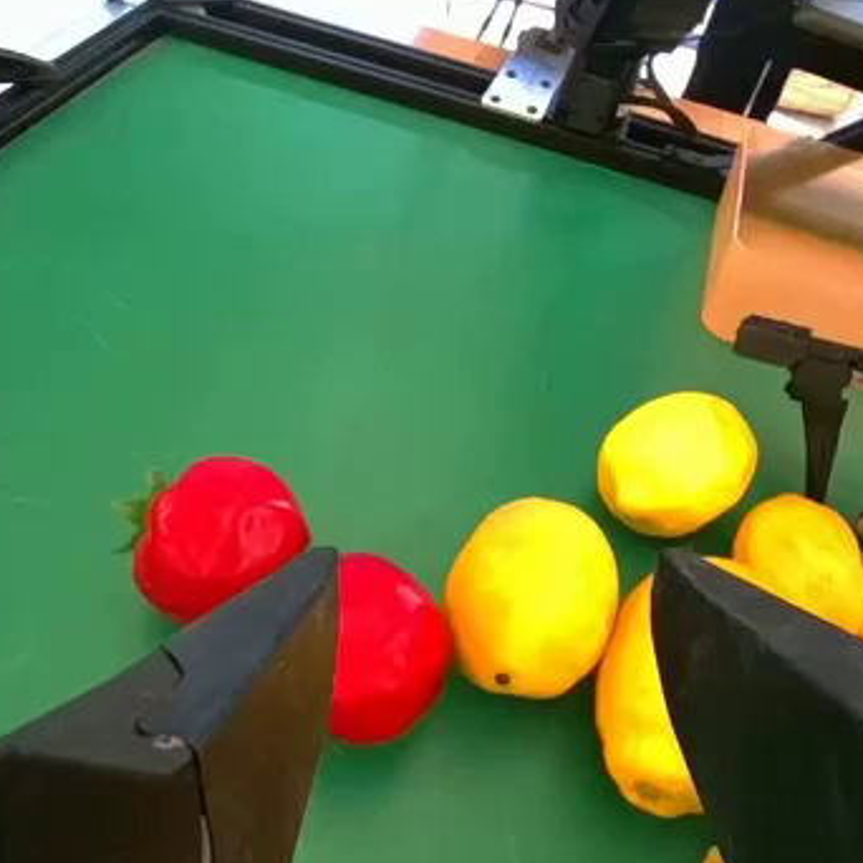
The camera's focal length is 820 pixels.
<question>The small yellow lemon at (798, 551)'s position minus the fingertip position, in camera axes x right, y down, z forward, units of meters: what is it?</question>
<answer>(0.152, 0.024, 0.239)</answer>
